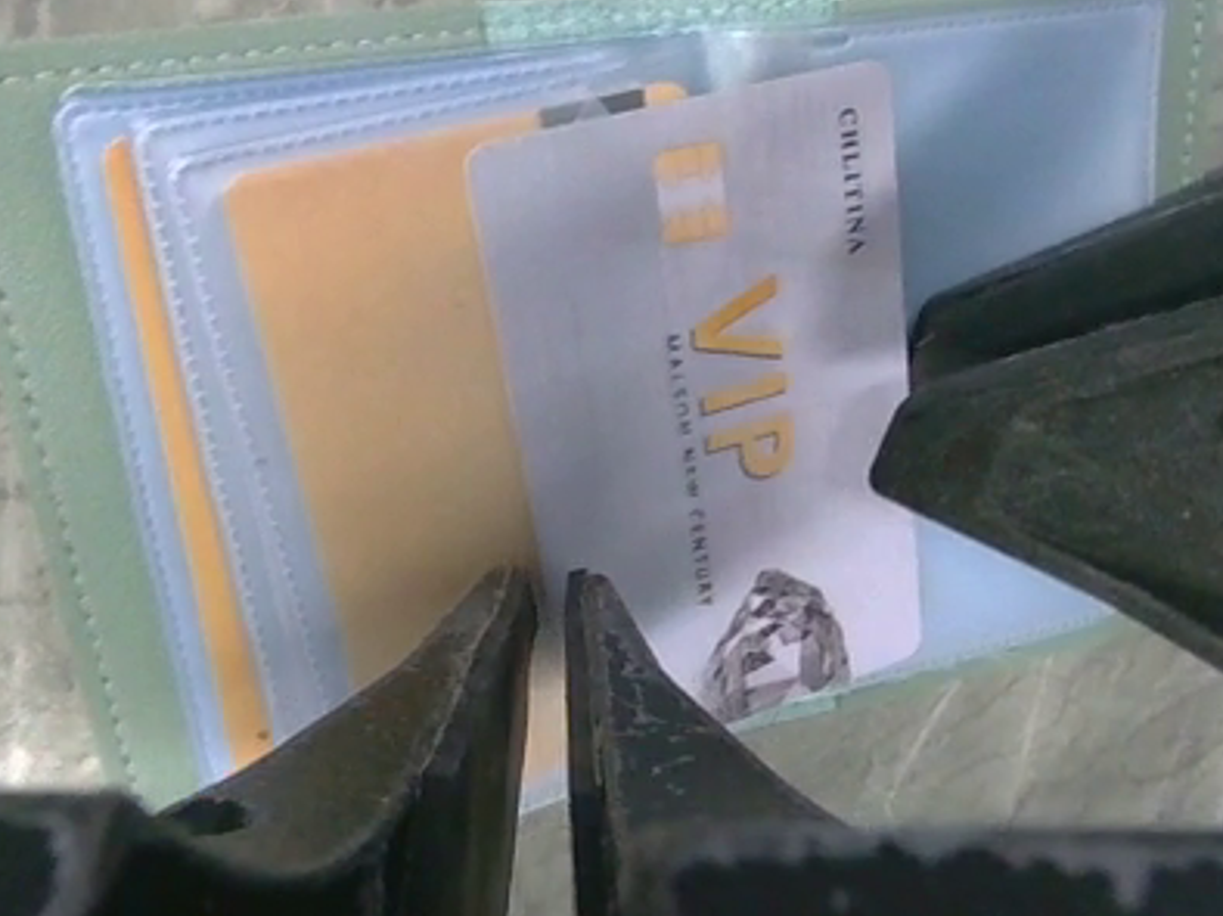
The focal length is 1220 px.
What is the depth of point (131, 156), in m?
0.13
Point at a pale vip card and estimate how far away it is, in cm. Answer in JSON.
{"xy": [696, 253], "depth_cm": 14.7}
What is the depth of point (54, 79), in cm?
12.8
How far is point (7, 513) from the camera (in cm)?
14.2
